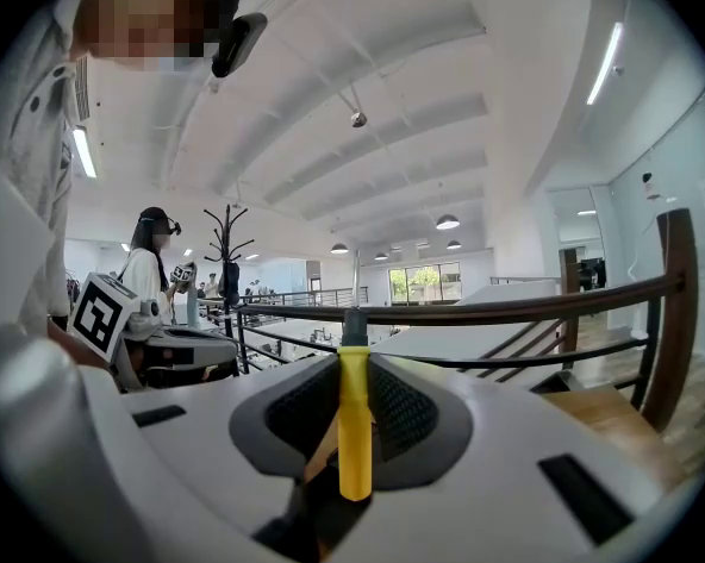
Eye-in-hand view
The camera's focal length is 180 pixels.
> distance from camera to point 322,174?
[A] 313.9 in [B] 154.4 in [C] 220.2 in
[B] 154.4 in
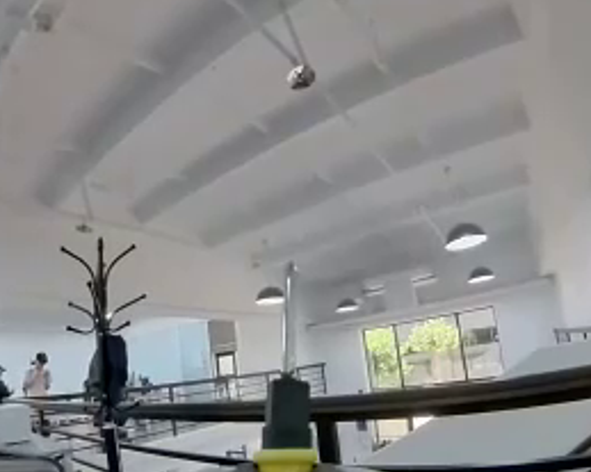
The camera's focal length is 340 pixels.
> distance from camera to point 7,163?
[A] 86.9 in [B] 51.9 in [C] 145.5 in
[C] 145.5 in
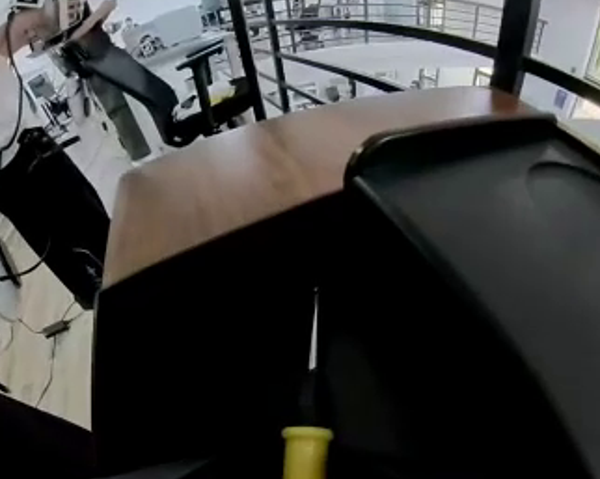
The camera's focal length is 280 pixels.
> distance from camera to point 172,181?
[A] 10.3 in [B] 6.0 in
[A] 10.3 in
